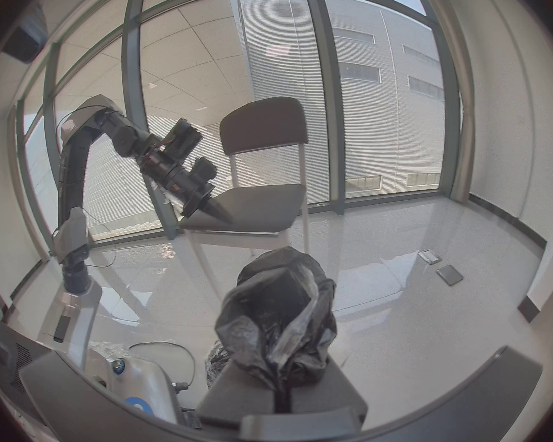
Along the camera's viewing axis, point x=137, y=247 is 1.21 metres out.
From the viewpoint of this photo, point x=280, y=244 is 0.42 metres away.
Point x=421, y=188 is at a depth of 1.42 metres.
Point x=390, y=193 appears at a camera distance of 1.43 metres.
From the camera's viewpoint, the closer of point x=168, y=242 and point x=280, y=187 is point x=280, y=187.
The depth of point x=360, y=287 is 0.66 metres.
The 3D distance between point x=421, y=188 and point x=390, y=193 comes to 0.49 metres.
